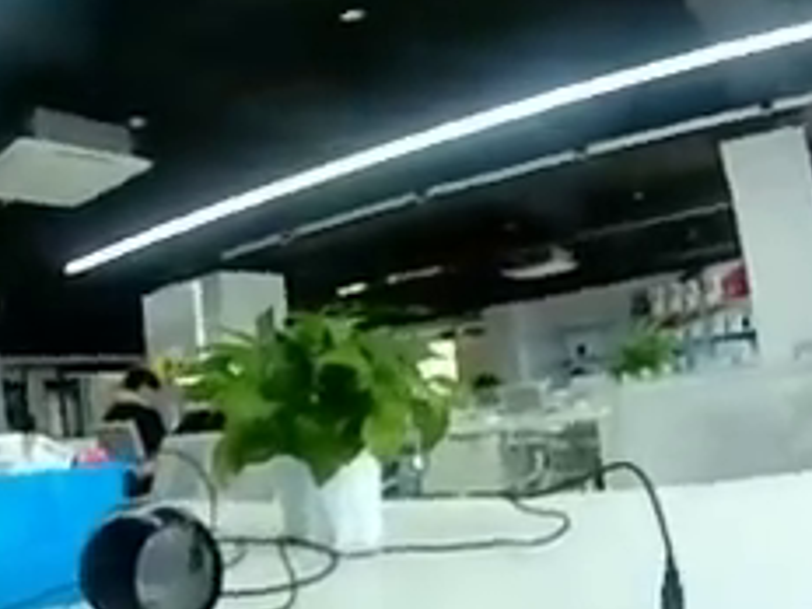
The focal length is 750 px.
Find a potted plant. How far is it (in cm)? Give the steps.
Pixel: (327, 397)
Endpoints: (204, 350), (388, 457)
Size in the image = √((388 - 204)² + (457 - 350)²) = 213 px
Physical size ≈ 27.5 cm
Distance = focal length × physical size / size in the image = 750 × 27.5 / 213 = 96.8 cm
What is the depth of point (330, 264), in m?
5.532
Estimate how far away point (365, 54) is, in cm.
358.7
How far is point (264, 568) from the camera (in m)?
0.844
